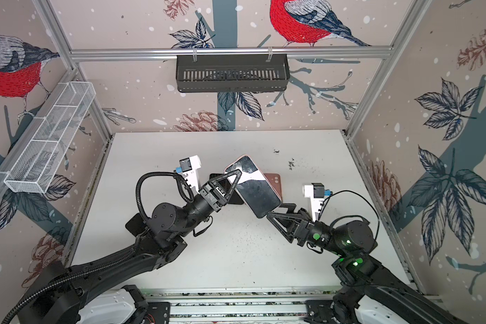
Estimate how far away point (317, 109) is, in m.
1.206
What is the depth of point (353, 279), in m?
0.571
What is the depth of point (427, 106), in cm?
80.4
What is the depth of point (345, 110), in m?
1.208
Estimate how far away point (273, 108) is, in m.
1.200
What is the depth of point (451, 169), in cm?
71.8
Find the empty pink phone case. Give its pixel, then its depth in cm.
(273, 180), 107.1 cm
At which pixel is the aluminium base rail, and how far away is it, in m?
(191, 313), 0.757 m
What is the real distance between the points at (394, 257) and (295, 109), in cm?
70.6
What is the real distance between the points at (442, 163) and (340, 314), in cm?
52.6
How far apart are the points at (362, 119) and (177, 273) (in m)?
1.055
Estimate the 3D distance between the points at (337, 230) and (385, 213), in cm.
60.7
